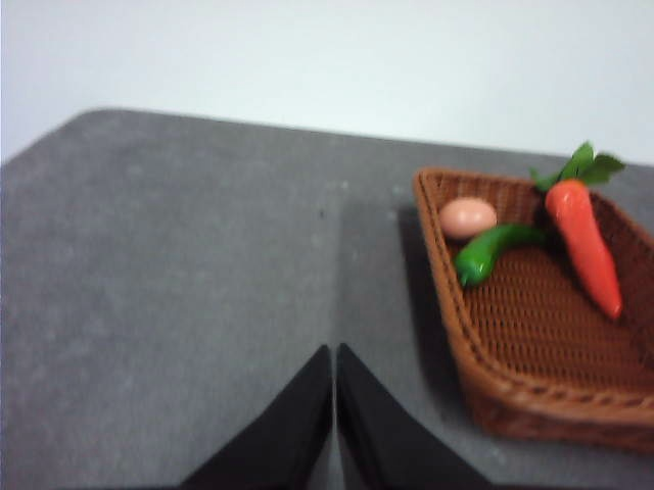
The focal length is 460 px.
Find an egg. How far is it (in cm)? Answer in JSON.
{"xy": [466, 216], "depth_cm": 42.9}
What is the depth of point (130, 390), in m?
0.274
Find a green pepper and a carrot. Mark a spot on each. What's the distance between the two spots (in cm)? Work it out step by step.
Green pepper: pixel (475, 260), depth: about 36.7 cm
Carrot: pixel (568, 206), depth: about 42.1 cm
Difference in the image plane: about 11.0 cm
Depth difference = 42.1 - 36.7 = 5.4 cm
Distance = sqrt(difference in the image plane^2 + depth difference^2) = sqrt(11.0^2 + 5.4^2) = 12.3 cm
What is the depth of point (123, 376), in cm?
28.2
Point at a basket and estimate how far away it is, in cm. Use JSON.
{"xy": [550, 370], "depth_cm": 31.4}
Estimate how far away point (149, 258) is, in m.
0.385
